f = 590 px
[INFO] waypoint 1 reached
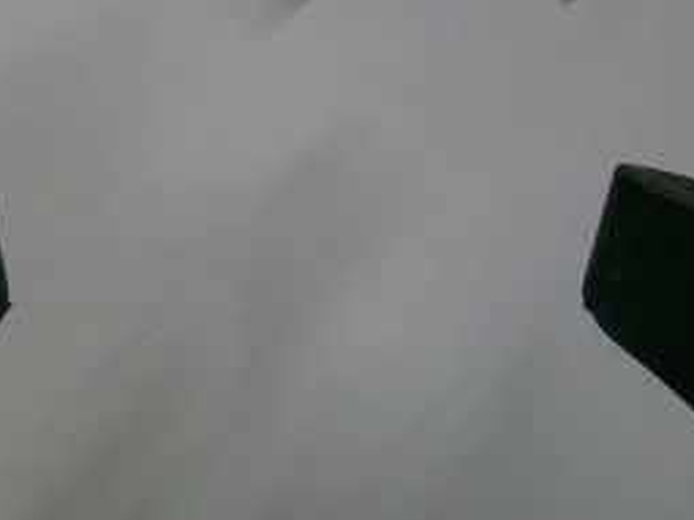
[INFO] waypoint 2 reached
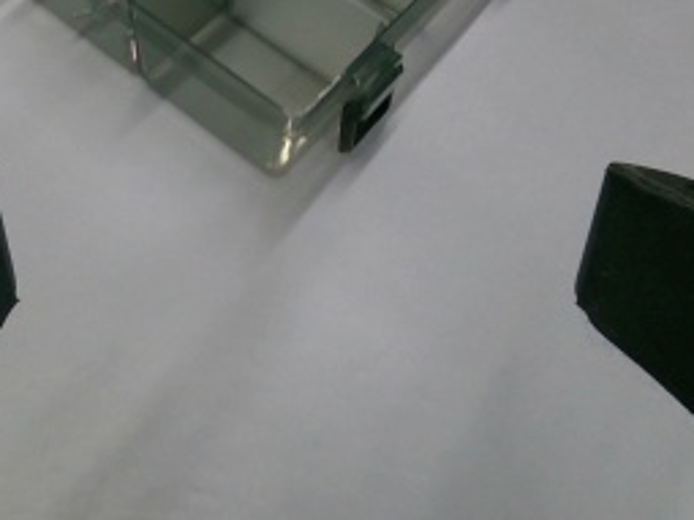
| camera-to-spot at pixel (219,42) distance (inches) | 8.6 |
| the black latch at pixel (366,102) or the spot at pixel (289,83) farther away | spot at pixel (289,83) |
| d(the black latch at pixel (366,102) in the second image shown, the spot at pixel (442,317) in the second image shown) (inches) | 2.9 |
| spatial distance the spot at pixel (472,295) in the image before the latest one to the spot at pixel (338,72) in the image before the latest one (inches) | 3.4 |
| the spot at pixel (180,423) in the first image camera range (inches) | 6.1 |
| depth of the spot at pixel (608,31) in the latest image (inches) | 10.5 |
